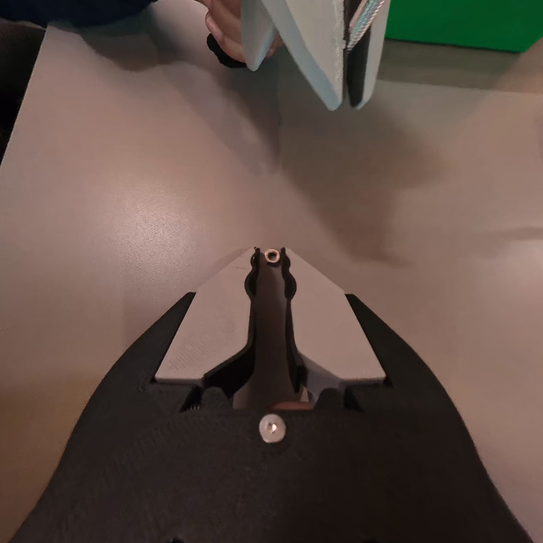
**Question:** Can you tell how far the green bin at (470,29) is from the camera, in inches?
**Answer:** 7.8 in

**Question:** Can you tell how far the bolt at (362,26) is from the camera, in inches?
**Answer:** 2.9 in

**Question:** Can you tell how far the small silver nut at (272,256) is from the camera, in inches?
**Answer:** 6.1 in

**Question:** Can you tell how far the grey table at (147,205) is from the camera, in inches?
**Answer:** 6.2 in

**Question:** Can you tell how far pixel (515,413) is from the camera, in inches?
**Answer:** 5.5 in

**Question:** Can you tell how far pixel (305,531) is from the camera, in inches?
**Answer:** 1.5 in

